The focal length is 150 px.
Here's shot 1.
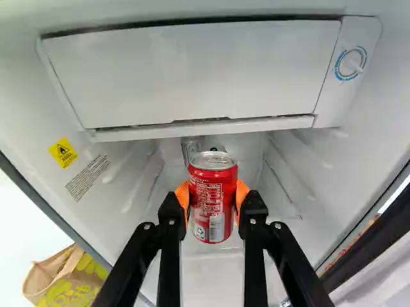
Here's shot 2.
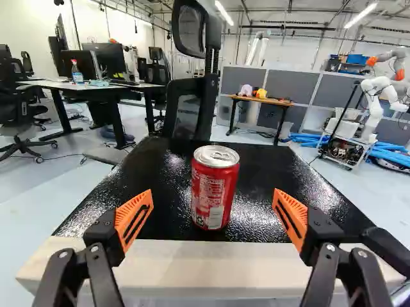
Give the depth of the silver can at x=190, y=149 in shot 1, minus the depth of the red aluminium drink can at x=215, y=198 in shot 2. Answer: 244 millimeters.
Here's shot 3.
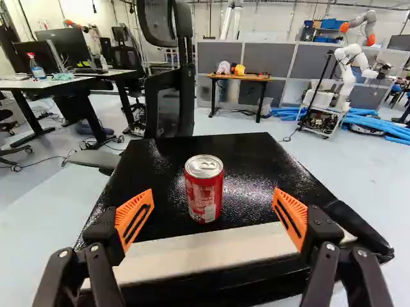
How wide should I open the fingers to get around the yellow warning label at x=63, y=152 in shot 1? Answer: About 26 millimeters.
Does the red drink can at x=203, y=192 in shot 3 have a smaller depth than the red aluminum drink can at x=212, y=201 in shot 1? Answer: No.
